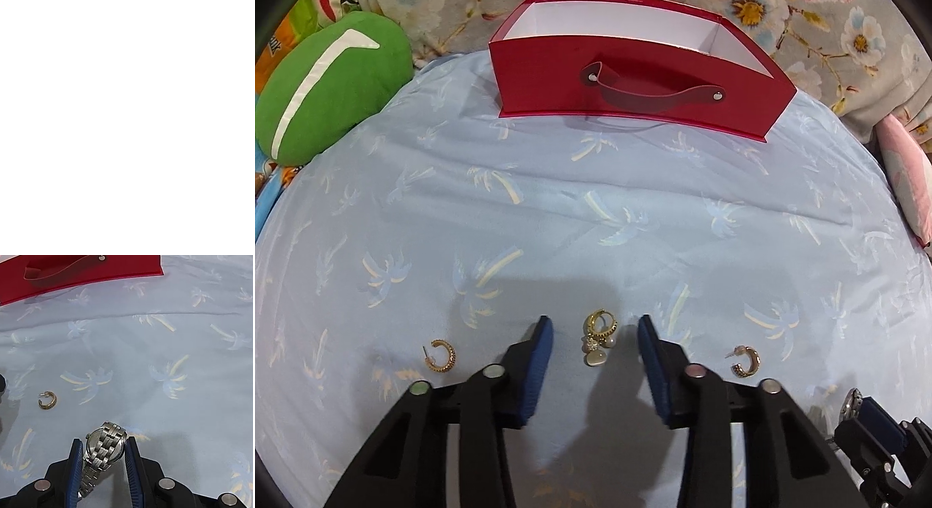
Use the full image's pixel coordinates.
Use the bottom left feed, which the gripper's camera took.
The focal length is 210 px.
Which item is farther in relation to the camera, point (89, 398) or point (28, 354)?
point (28, 354)

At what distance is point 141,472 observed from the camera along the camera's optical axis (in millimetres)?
83

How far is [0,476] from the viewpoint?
0.14 m

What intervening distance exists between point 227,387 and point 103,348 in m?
0.13

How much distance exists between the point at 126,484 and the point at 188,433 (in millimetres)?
61

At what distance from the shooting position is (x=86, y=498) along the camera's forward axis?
5.08 inches

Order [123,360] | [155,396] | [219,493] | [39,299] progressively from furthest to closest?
[39,299]
[123,360]
[155,396]
[219,493]

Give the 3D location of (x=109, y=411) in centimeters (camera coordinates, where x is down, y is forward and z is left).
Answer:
(2.5, 17.3, 1.4)

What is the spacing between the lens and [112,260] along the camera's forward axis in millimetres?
300

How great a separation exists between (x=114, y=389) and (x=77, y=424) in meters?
0.04

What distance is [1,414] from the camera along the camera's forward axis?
0.593 ft

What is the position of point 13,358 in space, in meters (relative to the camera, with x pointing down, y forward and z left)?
(-0.030, 0.231, 0.139)

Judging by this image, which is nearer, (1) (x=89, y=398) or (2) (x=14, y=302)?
(1) (x=89, y=398)

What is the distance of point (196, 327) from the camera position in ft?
0.75

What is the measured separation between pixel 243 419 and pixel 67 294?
0.31 m

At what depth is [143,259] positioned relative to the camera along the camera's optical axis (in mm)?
301

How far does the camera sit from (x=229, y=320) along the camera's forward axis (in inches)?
9.20
